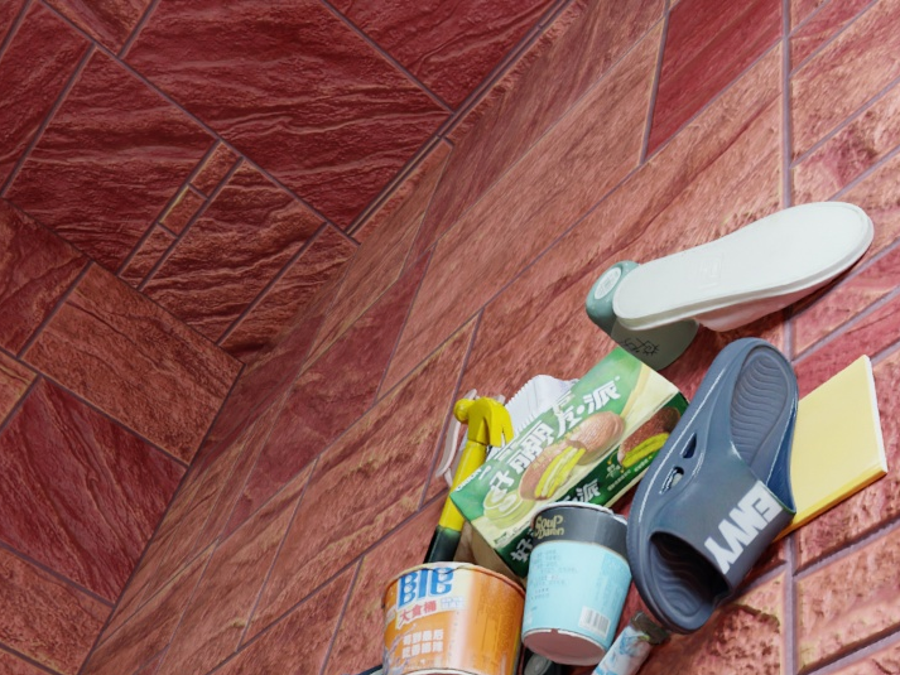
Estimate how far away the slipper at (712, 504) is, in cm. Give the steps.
Edge pixels: (793, 368), (647, 611)
Real span across the view ≈ 22.5 cm
Apparent span = √((793 − 647)² + (611 − 368)²) = 283 px
Focal length ≈ 1160 px
Depth = focal length × real span / apparent span = 1160 × 22.5 / 283 = 92.2 cm
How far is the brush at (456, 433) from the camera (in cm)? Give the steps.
Edge pixels: (500, 394), (446, 485)
Real span across the view ≈ 13.9 cm
Apparent span = √((500 − 446)² + (485 − 394)²) = 106 px
Depth = focal length × real span / apparent span = 1160 × 13.9 / 106 = 152.1 cm
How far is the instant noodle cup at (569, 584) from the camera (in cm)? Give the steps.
Edge pixels: (587, 503), (569, 665)
Real span across the view ≈ 14.6 cm
Apparent span = √((587 − 569)² + (665 − 503)²) = 163 px
Depth = focal length × real span / apparent span = 1160 × 14.6 / 163 = 103.9 cm
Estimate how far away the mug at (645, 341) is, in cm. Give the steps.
Edge pixels: (599, 276), (679, 356)
Real span across the view ≈ 12.5 cm
Apparent span = √((679 − 599)² + (356 − 276)²) = 113 px
Depth = focal length × real span / apparent span = 1160 × 12.5 / 113 = 128.3 cm
